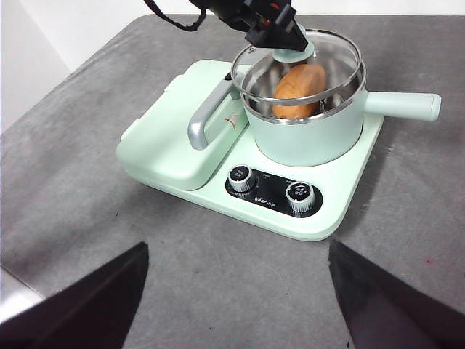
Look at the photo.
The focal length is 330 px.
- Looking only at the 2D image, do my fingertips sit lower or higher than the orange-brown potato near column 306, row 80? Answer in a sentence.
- In the 2D image, the fingertips appear lower than the orange-brown potato near column 306, row 80.
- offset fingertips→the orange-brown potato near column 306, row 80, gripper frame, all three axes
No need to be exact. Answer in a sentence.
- I'd say 8 cm to the right, 3 cm up and 32 cm forward.
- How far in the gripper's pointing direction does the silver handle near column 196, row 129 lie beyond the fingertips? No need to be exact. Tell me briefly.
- Close to 33 cm.
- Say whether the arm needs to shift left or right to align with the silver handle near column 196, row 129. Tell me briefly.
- The answer is left.
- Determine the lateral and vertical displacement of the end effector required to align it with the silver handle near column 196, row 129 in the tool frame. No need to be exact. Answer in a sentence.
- The gripper should go 6 cm to the left and 3 cm down.
